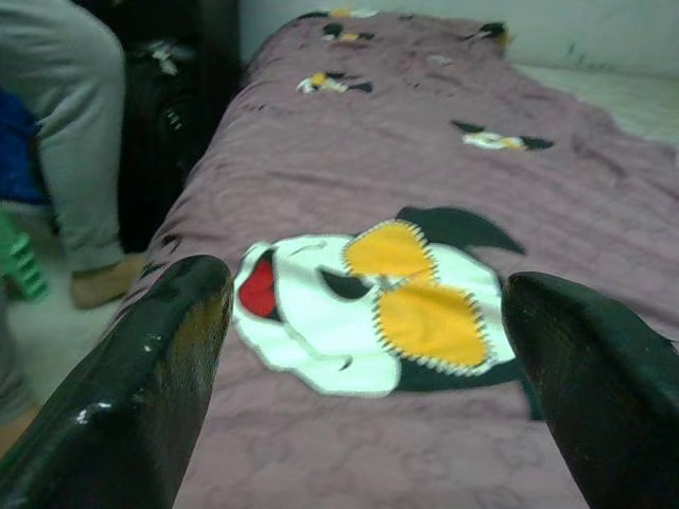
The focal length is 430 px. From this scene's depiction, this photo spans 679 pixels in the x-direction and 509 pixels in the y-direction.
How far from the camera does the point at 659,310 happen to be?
29.0cm

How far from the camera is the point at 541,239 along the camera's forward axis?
1.218ft

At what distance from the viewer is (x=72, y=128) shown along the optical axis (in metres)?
0.709

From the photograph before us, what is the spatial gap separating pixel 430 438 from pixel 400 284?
0.128 m

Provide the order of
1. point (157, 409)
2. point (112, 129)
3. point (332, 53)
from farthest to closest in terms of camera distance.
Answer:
point (332, 53) → point (112, 129) → point (157, 409)

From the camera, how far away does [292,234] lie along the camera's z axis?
13.67 inches

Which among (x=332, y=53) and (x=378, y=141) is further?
(x=332, y=53)

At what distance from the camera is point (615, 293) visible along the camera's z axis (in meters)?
0.301

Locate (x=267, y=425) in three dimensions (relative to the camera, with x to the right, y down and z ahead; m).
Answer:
(-0.033, 0.075, 0.190)

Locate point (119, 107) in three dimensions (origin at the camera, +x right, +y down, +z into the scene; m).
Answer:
(-0.385, -0.254, 0.747)

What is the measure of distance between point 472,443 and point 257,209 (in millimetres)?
269

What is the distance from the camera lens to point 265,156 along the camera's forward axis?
482 millimetres

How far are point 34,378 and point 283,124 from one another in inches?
24.78

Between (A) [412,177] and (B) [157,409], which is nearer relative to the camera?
(B) [157,409]

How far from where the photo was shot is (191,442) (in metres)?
0.079

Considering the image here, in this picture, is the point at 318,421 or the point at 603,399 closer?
the point at 603,399

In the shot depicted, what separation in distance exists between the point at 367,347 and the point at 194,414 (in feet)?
0.560

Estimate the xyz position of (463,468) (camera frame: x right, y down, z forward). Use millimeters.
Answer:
(47, 83, 166)

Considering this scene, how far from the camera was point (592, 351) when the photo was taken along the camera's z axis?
6.8 cm

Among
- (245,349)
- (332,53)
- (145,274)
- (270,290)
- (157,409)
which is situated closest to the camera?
(157,409)

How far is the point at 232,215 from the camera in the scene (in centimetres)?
37.4

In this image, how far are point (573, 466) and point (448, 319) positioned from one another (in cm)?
19.7
